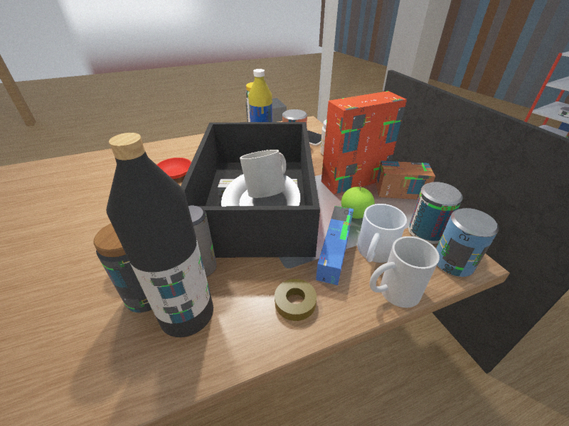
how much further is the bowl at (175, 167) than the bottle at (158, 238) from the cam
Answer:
51.6 cm
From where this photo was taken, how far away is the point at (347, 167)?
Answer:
73.1 cm
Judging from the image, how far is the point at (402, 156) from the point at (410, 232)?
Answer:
67.4 cm
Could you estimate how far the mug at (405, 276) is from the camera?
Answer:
47.2 cm
